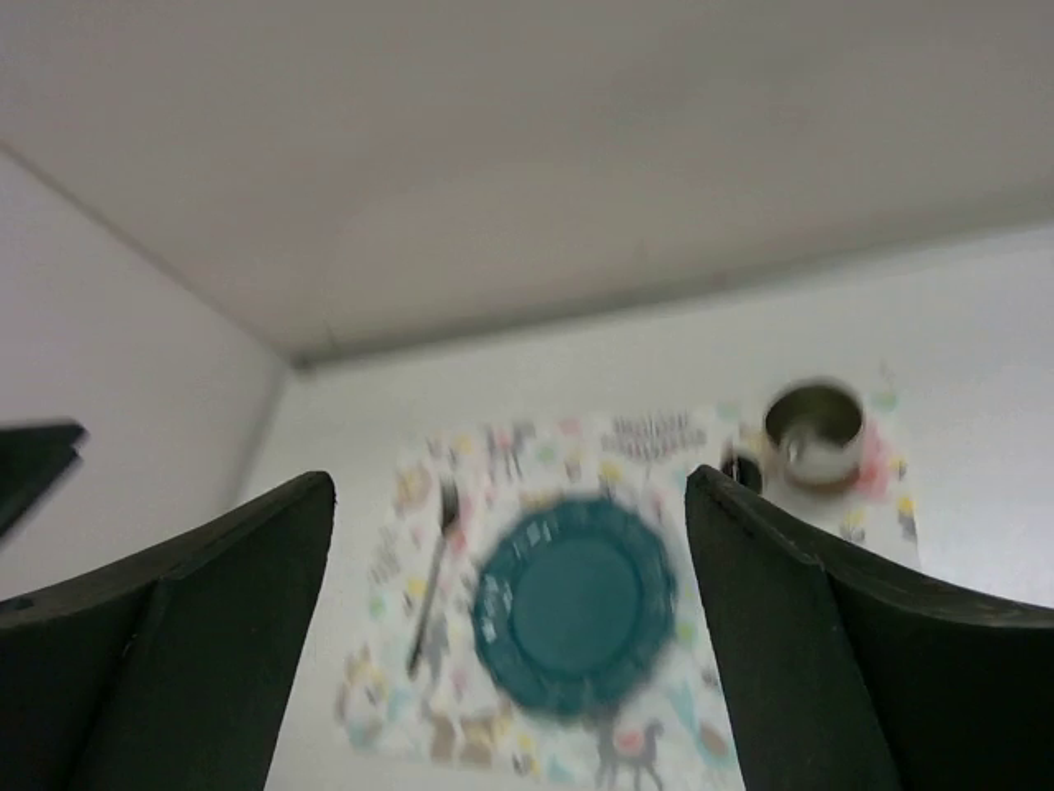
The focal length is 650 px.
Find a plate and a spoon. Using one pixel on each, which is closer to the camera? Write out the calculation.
Plate: at (572, 610), depth: about 62.7 cm
Spoon: at (448, 493), depth: about 79.2 cm
Depths: 62.7 < 79.2
Answer: plate
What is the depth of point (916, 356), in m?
0.608
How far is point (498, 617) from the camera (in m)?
0.653
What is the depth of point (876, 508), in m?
0.551
